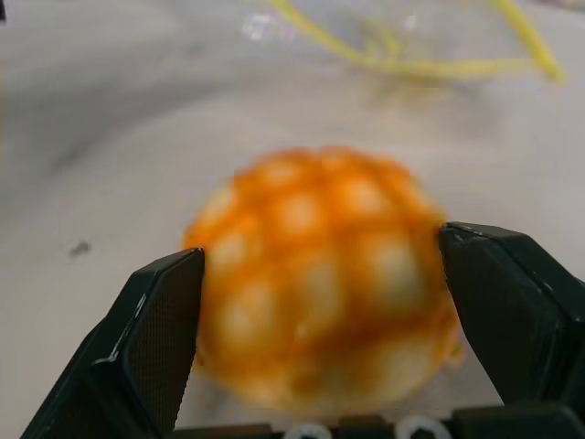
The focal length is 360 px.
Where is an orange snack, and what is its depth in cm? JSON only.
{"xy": [330, 315], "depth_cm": 7.8}
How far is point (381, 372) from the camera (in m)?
0.081
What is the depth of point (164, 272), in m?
0.078
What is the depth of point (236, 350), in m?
0.084
